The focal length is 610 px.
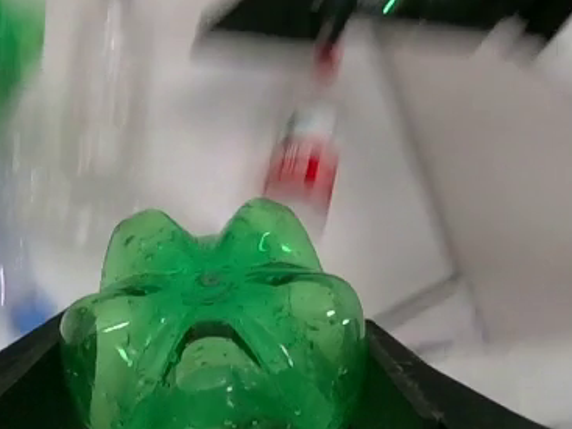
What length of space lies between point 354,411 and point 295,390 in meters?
0.03

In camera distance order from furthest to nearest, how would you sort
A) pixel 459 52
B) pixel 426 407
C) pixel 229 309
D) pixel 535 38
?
pixel 459 52 → pixel 535 38 → pixel 229 309 → pixel 426 407

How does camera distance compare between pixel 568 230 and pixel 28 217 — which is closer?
pixel 28 217

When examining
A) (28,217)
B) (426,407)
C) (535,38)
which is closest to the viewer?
(426,407)

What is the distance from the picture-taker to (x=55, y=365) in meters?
0.11

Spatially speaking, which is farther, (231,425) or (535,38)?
(535,38)

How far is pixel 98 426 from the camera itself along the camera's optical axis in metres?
0.11

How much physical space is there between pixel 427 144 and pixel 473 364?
1.341ft

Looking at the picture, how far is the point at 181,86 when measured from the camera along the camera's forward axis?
581 millimetres

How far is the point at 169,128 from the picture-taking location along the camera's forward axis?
0.56m

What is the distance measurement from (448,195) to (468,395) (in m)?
0.71

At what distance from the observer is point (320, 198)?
22.65 inches

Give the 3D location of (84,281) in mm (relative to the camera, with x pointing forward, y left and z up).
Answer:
(469, 158, -53)

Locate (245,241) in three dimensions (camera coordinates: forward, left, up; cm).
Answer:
(13.0, 0.9, -0.6)

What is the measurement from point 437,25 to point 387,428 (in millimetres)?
381

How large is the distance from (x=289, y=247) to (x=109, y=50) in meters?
0.46

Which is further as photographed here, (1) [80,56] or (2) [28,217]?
(1) [80,56]

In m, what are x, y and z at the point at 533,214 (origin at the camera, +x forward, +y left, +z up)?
(0.707, -0.277, -0.001)

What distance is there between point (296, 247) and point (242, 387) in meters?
0.04

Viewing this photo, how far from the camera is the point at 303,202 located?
1.870ft

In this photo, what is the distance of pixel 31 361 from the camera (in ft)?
0.34

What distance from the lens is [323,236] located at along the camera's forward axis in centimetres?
64.7

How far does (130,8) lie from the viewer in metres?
0.57
